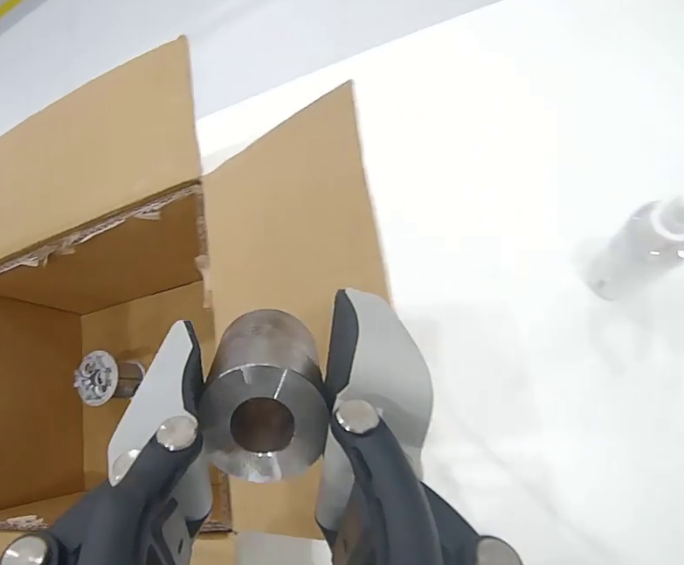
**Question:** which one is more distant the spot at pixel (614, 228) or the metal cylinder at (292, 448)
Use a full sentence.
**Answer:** For the spot at pixel (614, 228) versus the metal cylinder at (292, 448), the deeper object is the spot at pixel (614, 228).

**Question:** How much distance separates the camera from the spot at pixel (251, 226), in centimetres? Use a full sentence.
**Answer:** From the viewpoint of this photo, the spot at pixel (251, 226) is 25.7cm away.

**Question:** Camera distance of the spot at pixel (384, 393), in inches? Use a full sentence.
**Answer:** Relative to the camera, the spot at pixel (384, 393) sits at a depth of 4.0in.

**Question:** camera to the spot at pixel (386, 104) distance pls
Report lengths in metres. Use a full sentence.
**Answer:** The spot at pixel (386, 104) has a depth from the camera of 0.439m.

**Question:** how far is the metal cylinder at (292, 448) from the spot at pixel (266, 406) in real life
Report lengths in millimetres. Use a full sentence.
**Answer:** The spot at pixel (266, 406) and the metal cylinder at (292, 448) sit about 13mm from each other.

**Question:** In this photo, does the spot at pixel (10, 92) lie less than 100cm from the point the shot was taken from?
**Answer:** no

